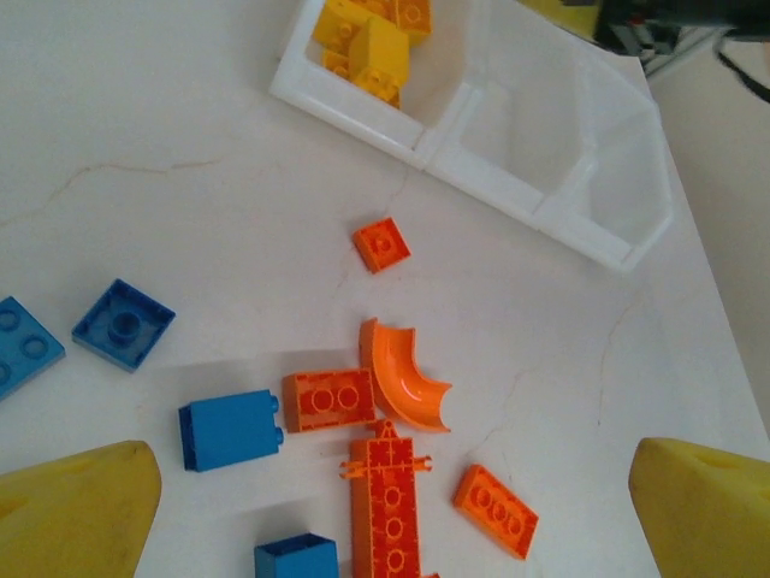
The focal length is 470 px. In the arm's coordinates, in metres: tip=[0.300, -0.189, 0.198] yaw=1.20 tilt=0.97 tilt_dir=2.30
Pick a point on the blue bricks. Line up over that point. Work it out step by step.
Blue bricks: pixel (231, 430)
Going straight down, the gripper lands at: (209, 472)
Offset right in the image ≈ 0.008 m
Offset up in the image ≈ 0.018 m
Image right, in the arm's axes = (cos(yaw), sin(yaw)) = (cos(1.20), sin(1.20)) = (0.362, 0.932)
Image up, in the arm's axes = (-sin(yaw), cos(yaw)) = (-0.932, 0.362)
Move = offset right × image right + offset up × image up = 0.008 × (0.362, 0.932) + 0.018 × (-0.932, 0.362) = (-0.014, 0.014) m
New position = tip + move = (0.300, -0.189) + (-0.014, 0.014) = (0.286, -0.175) m
Distance to move = √((-0.014)² + 0.014²) = 0.01980 m
Lined up before the move (within 0.02 m)? 0.01980 < 0.02, so yes
